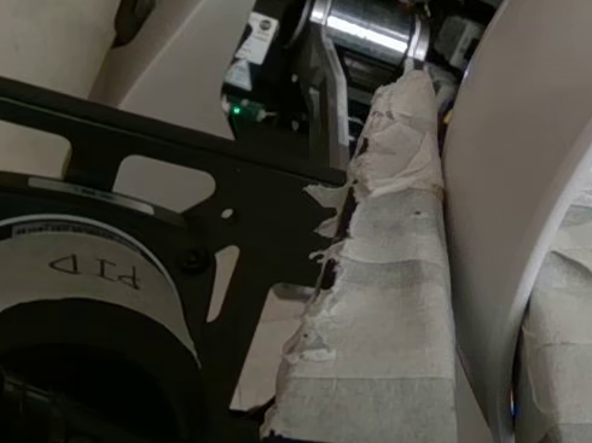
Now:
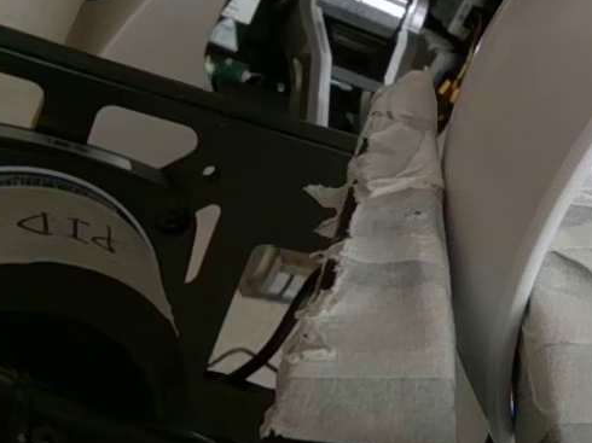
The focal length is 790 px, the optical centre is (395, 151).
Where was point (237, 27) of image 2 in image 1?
[250, 67]
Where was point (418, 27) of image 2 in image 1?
[421, 59]
